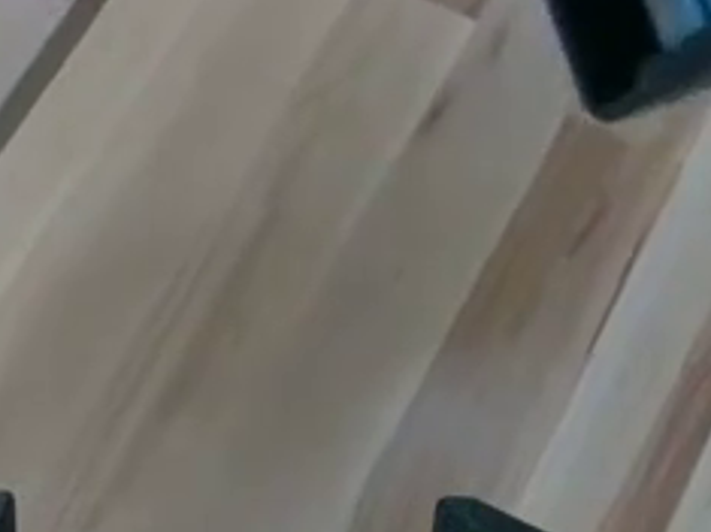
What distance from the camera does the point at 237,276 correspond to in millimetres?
333

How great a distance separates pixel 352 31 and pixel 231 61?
0.151 feet

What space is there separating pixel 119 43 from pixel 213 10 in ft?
0.12

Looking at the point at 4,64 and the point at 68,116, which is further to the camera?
the point at 68,116

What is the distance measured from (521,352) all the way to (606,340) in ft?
0.09

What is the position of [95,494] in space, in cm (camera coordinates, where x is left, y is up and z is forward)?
(8.2, -7.2, 29.7)

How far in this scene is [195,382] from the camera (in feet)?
1.04

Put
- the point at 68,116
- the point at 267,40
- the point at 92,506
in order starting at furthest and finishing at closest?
the point at 267,40 > the point at 68,116 > the point at 92,506

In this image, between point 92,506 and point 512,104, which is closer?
point 92,506

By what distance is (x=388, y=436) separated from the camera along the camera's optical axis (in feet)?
1.05

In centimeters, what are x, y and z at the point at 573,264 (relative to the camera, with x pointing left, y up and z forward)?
(-7.1, -0.1, 35.4)

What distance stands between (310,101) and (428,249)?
2.71 inches

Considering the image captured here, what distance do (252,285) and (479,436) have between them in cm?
8.9

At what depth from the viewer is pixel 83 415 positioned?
306 millimetres

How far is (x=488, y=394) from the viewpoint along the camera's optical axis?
1.086 ft

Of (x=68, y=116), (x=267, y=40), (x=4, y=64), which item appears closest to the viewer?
(x=4, y=64)

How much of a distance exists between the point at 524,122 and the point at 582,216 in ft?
0.13

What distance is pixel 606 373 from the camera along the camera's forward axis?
0.34m

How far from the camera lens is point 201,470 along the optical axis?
1.003ft

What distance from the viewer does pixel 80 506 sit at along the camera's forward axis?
29.5 centimetres

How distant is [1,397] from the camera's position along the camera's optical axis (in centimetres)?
30.4

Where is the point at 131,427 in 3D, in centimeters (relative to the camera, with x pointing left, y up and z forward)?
(7.2, -5.2, 30.7)

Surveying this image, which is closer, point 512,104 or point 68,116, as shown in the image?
point 68,116
